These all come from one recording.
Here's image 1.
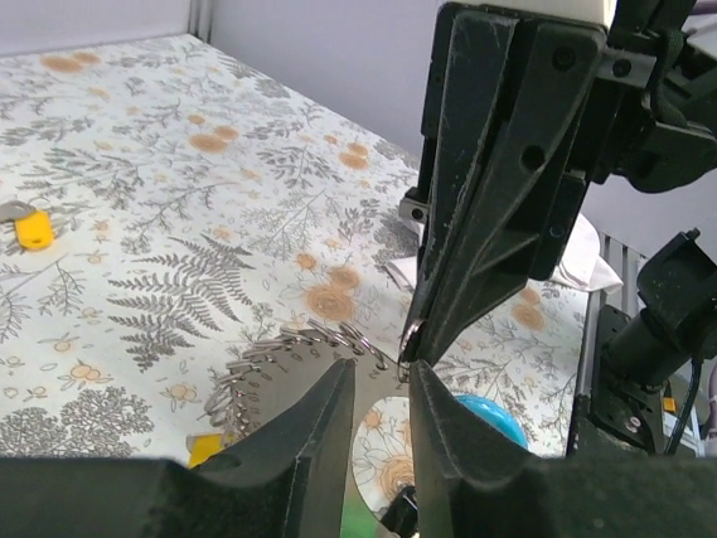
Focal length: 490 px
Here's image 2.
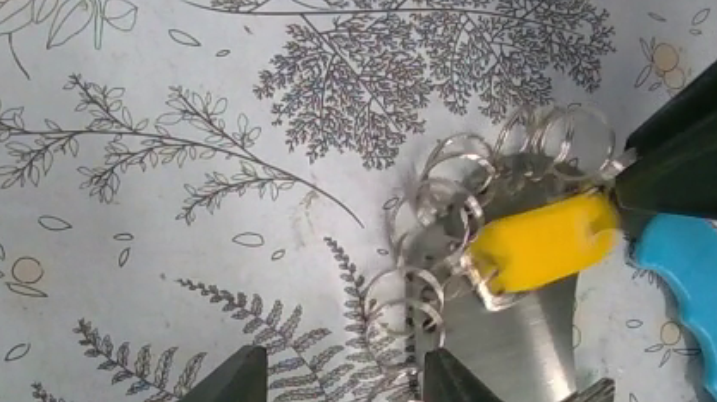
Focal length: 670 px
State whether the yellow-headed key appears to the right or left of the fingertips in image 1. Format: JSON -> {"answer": "left"}
